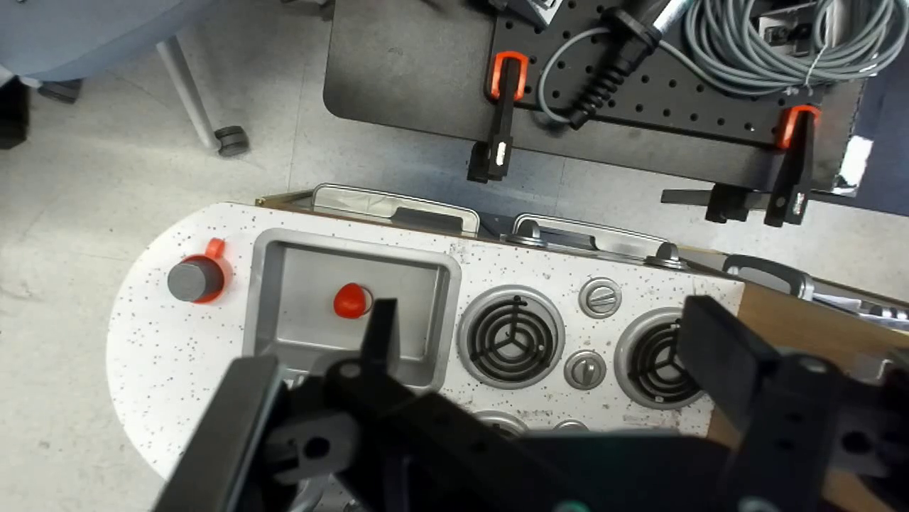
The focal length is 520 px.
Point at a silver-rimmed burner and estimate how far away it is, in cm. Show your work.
Location: (513, 326)
Edges: (458, 337), (564, 337)
Span in pixels = 564 - 458 = 106 px
True span ≈ 13.4 cm
Distance from the camera = focal length × true span / span in pixels = 520 × 13.4 / 106 = 65.7 cm
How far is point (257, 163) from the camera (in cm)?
114.4
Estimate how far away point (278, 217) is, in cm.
62.9
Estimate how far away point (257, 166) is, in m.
1.145
